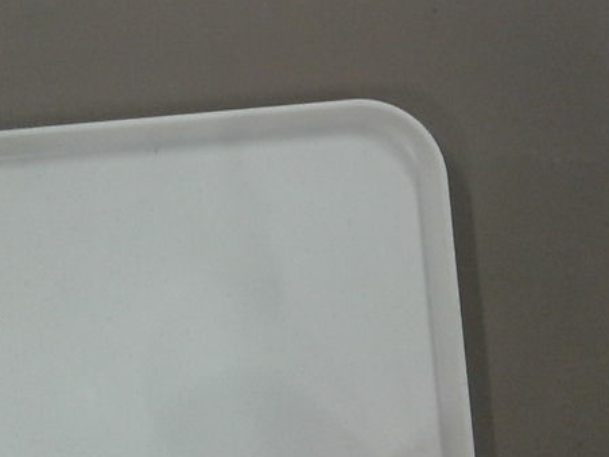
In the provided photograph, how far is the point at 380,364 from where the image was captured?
0.249 m

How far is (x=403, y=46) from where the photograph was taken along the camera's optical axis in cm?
24.9

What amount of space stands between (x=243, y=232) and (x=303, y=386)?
0.066 metres

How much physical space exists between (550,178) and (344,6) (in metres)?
0.108

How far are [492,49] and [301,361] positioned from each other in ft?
0.482

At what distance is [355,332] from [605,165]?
0.122 meters

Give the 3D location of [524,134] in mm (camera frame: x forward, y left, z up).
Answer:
(249, -89, 38)

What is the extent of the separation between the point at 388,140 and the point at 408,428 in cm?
11.3

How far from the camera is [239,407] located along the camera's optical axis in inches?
9.94

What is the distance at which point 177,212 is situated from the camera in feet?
0.822

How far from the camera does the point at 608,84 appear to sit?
0.811 ft

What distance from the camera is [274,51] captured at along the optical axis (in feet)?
0.820

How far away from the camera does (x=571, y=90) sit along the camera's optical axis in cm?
24.8

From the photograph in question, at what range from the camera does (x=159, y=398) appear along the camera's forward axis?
0.252 metres

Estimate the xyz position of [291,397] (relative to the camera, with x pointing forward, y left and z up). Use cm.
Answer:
(25.2, 0.5, -6.7)

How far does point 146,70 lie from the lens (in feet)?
0.825

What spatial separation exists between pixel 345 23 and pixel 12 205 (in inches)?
5.94

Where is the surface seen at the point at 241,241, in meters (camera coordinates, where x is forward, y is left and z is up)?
(0.250, 0.025, -0.005)
